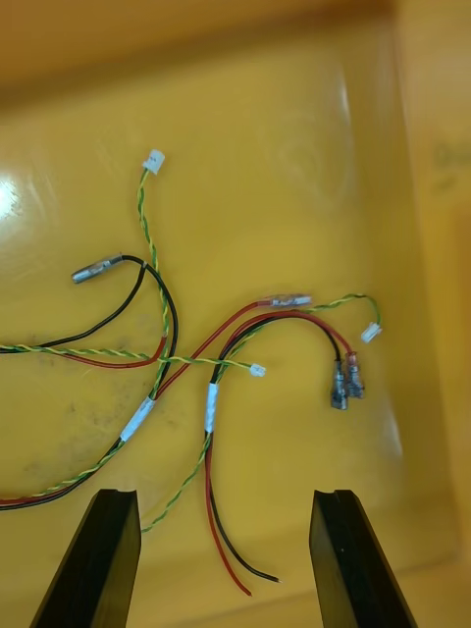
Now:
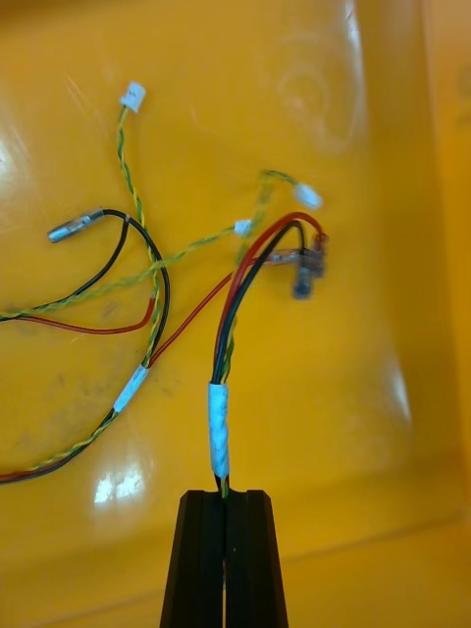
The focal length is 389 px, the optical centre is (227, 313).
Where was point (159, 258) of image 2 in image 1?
[169, 299]
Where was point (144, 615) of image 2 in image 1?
out of view
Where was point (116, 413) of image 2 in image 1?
[122, 442]
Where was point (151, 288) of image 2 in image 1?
[161, 326]
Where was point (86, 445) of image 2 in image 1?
[92, 473]
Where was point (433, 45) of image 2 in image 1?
[411, 126]
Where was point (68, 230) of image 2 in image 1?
[90, 272]
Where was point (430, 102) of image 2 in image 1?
[411, 172]
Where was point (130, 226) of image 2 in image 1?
[147, 271]
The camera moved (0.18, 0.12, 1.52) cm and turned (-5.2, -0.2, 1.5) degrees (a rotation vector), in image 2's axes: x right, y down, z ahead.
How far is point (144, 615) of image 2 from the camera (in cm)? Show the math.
Same point in image 1: out of view, so can't triangulate
Estimated depth: about 19.6 cm
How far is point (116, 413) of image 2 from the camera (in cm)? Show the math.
Same point in image 1: (122, 442)
Lens distortion: small
Without the rotation = (122, 442) rotated by (5.2, 0.2, -1.5) degrees = (129, 406)
Parallax in x = 129 - 116 = 13 px
Pixels from centre = 129 - 227 = -98 px
Depth = (focal length * move right - pixels from centre * move ahead) / parallax = (389 * 0.18 - (-98) * 1.52) / 13 = (70.02 - (-148.96)) / 13 = 218.98 / 13 = 16.8 cm
